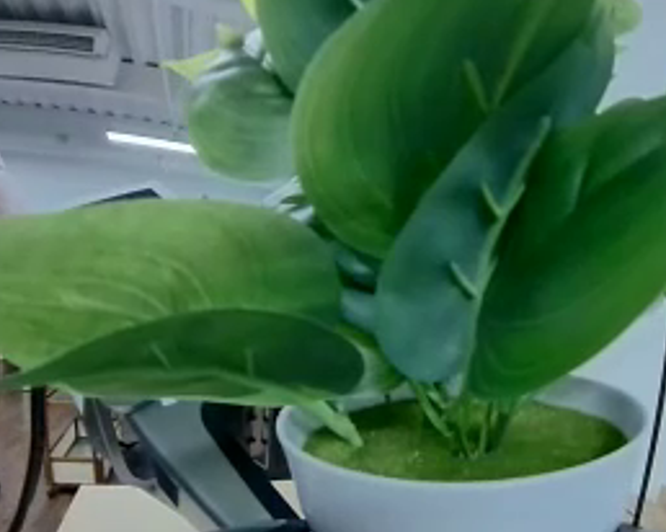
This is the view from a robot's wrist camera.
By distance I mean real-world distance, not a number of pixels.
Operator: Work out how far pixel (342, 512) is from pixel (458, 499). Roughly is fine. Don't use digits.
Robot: two centimetres
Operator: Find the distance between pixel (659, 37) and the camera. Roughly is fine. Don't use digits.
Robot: sixty-eight centimetres
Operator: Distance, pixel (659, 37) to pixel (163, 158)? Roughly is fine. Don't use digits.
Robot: five hundred twenty-nine centimetres
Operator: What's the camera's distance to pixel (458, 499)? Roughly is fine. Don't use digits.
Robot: five centimetres
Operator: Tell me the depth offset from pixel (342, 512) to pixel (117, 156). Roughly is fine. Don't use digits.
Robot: four hundred eighty-eight centimetres
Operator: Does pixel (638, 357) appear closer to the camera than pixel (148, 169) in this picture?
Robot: yep
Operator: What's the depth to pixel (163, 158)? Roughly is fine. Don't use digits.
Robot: five hundred eight centimetres
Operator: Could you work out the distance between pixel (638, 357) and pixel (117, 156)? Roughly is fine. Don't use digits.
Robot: five hundred sixty-seven centimetres
